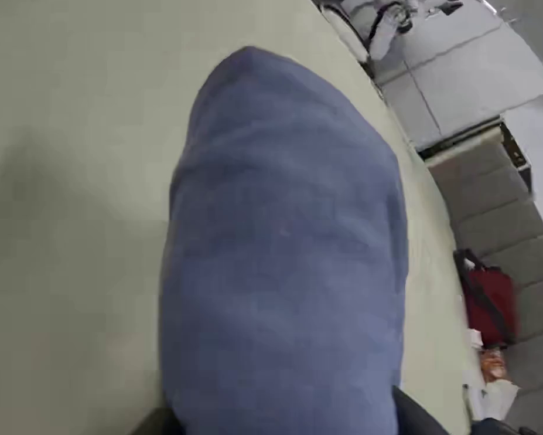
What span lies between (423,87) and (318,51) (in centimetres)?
290.7

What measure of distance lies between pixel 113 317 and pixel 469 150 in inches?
57.44

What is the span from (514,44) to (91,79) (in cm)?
364.6

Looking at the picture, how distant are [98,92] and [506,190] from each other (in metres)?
1.305

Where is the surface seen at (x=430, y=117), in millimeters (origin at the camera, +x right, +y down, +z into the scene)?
(1457, -934, 2765)

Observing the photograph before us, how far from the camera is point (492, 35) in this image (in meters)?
2.549

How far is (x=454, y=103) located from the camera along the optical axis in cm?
263.2

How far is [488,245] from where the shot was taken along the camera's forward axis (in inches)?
39.25

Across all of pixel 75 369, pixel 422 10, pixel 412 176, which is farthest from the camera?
pixel 422 10

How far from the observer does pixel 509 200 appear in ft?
3.317

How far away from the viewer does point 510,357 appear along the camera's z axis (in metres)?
0.783

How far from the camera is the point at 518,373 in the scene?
74.6 centimetres

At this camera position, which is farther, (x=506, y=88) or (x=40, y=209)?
(x=506, y=88)

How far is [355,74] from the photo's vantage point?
0.826 metres

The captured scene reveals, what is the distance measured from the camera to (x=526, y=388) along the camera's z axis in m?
0.707

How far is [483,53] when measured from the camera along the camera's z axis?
2568mm

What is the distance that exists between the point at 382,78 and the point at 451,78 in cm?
81.3

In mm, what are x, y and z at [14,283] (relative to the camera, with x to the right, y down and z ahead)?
(-91, 23, 94)

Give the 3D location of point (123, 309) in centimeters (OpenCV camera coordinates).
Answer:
(-6.1, 3.7, 12.6)

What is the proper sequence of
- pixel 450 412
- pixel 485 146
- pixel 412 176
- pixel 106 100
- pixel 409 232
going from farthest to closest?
pixel 485 146
pixel 412 176
pixel 409 232
pixel 450 412
pixel 106 100

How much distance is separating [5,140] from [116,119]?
63mm

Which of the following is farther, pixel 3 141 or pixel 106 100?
pixel 106 100
